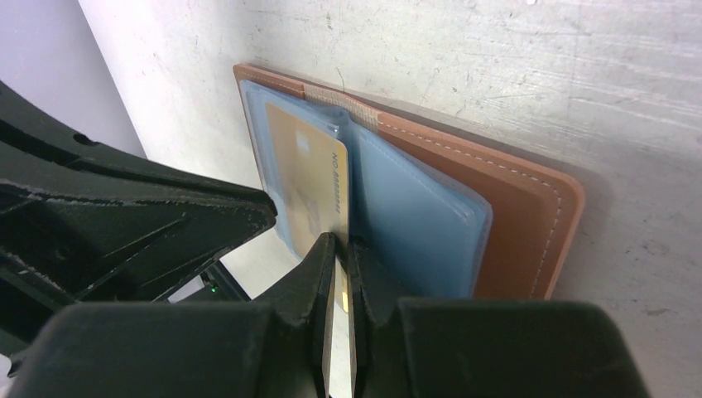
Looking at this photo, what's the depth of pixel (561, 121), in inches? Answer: It's 2.9 inches away.
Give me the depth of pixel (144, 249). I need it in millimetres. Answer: It's 148 millimetres away.
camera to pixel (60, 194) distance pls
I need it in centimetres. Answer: Around 11.9 centimetres.
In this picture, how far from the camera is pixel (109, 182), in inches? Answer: I'd estimate 5.2 inches.
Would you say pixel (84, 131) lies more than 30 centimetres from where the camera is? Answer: yes
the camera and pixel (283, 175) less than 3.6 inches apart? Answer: no
